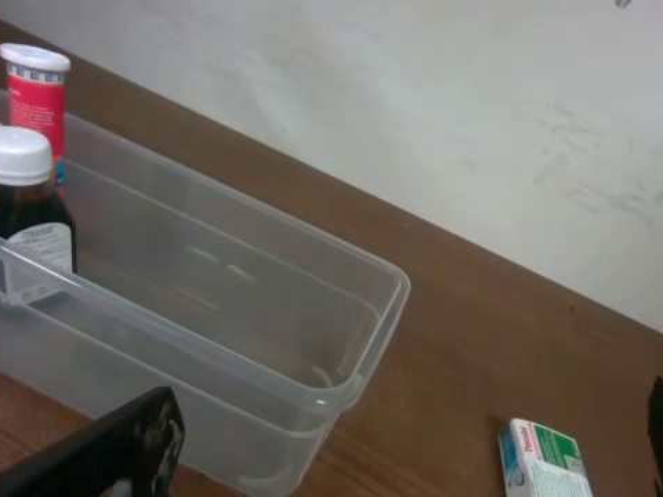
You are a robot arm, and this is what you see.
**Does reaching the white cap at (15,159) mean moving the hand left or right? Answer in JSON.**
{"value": "left"}

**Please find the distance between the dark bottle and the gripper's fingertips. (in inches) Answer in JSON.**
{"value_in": 10.6}

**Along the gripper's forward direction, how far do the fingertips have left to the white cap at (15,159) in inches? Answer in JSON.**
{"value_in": 6.6}

